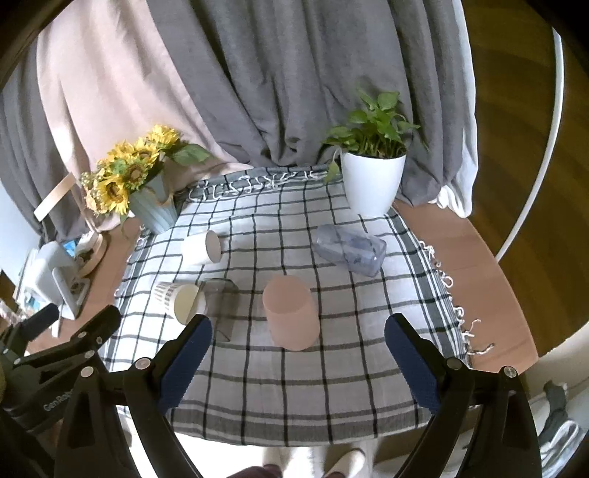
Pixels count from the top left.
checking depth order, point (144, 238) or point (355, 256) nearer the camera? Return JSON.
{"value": "point (355, 256)"}
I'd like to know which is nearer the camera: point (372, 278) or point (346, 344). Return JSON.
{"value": "point (346, 344)"}
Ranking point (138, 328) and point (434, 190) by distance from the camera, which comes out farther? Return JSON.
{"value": "point (434, 190)"}
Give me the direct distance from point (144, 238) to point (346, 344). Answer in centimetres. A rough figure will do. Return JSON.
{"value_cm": 60}
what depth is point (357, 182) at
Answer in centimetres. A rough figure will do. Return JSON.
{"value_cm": 44}
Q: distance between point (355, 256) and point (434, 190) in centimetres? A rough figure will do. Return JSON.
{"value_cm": 30}
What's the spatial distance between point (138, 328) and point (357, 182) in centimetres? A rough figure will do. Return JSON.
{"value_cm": 55}
